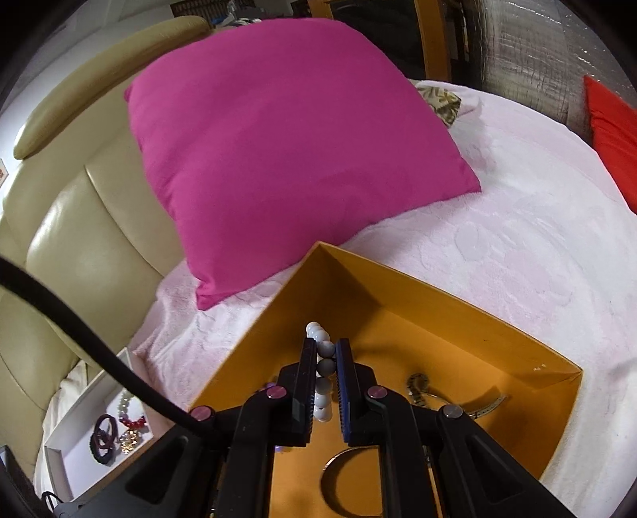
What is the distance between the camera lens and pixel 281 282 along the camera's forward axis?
0.797 ft

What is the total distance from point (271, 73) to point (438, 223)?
23.8cm

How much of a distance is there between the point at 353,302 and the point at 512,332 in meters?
0.13

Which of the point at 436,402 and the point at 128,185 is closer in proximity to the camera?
the point at 436,402

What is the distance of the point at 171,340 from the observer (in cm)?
24.3

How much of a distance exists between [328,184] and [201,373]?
8.61 inches

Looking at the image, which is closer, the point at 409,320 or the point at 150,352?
the point at 409,320

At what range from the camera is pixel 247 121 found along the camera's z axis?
172 millimetres

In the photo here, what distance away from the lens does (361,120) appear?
0.648 feet

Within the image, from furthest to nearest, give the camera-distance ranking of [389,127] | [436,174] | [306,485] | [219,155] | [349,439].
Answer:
1. [436,174]
2. [389,127]
3. [219,155]
4. [306,485]
5. [349,439]

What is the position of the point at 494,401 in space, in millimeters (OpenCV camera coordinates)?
(120, 84, 124)

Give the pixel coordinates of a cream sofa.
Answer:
(71, 215)

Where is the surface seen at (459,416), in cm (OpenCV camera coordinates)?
(4.5, 4.5, 6.2)

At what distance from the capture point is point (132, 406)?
199mm

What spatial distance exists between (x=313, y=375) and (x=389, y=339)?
97 millimetres

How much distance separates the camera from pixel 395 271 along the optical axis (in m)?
0.14

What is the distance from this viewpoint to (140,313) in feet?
0.85

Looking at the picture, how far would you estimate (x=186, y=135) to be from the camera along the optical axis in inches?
6.68
